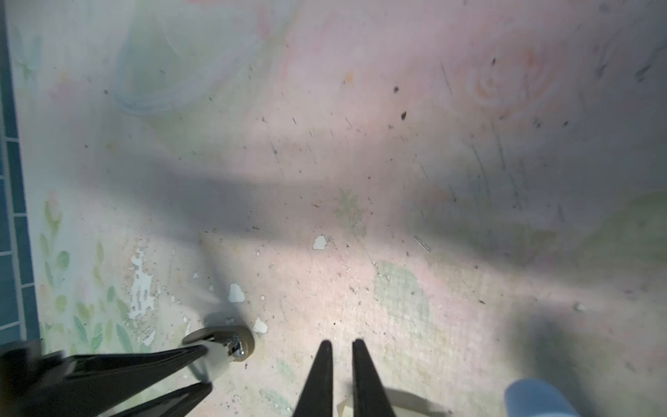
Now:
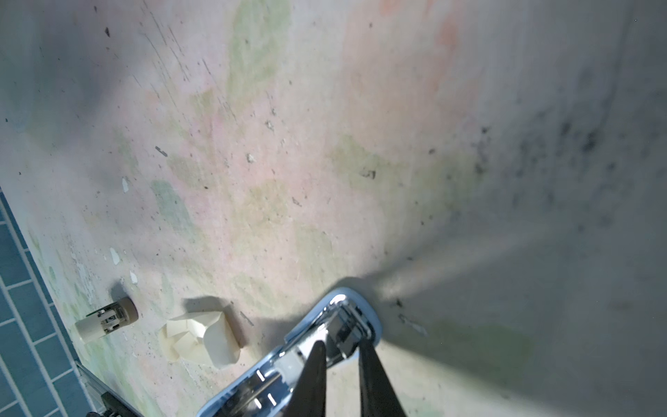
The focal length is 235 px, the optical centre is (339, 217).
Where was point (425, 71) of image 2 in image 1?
out of view
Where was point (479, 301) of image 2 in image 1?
out of view
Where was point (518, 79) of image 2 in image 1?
out of view
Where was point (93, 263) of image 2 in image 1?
[179, 284]
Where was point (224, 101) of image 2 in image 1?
[571, 250]
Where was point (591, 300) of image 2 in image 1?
out of view
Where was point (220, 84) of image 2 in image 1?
[572, 235]
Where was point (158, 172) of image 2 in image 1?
[399, 256]
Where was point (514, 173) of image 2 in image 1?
out of view
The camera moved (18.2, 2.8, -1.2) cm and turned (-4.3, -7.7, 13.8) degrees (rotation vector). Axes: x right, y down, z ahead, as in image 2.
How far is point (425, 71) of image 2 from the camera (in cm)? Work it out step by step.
Match in image 1: out of view, so can't triangulate
Depth by eye ≈ 6.9 cm
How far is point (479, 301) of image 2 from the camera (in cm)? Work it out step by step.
Match in image 1: out of view, so can't triangulate
Depth by eye ≈ 7.8 cm
